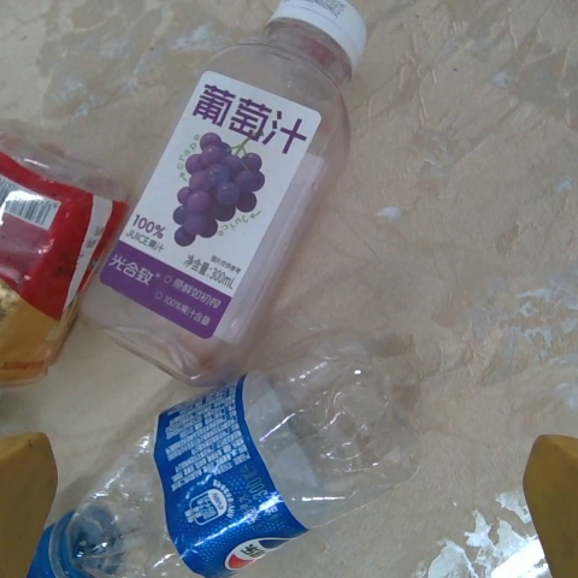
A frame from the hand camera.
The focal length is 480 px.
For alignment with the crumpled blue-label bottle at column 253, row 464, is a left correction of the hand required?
Yes.
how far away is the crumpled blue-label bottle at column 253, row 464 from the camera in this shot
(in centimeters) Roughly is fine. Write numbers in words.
Fifteen centimetres.
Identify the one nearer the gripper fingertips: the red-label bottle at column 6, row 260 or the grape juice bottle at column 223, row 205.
The grape juice bottle.
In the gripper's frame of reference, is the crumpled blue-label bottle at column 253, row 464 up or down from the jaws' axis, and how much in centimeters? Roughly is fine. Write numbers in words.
Down by five centimetres.
